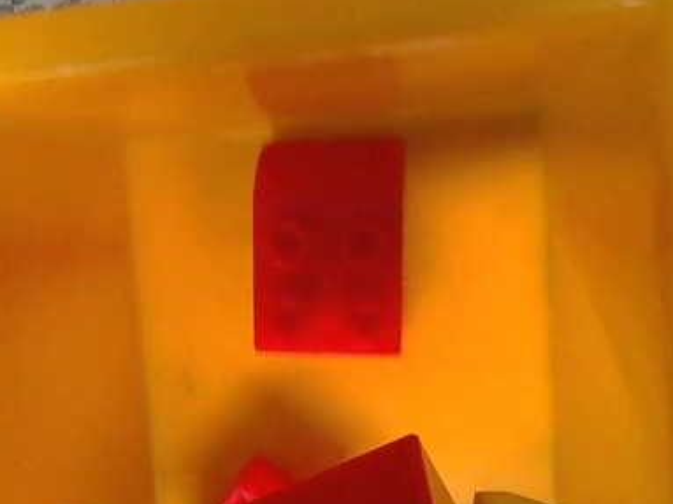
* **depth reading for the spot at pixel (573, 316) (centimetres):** 14.3
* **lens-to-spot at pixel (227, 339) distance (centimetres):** 16.8
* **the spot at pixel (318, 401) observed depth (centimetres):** 16.7
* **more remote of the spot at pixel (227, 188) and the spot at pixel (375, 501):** spot at pixel (227, 188)
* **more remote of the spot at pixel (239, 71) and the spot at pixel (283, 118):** spot at pixel (283, 118)
